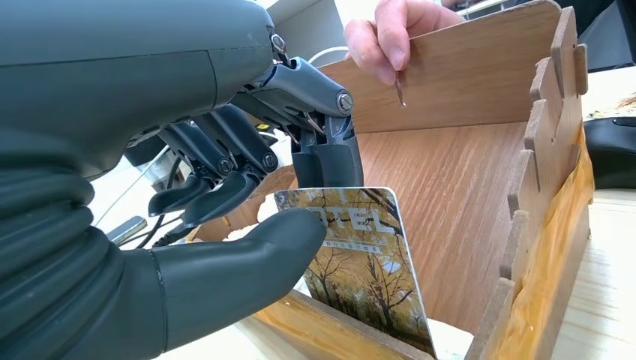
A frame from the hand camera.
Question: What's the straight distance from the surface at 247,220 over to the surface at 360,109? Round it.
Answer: 0.13 metres

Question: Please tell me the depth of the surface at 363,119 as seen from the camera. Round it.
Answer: 0.26 metres

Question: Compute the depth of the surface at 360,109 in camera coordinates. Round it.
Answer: 0.26 metres

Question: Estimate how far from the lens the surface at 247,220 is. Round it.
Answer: 0.26 metres

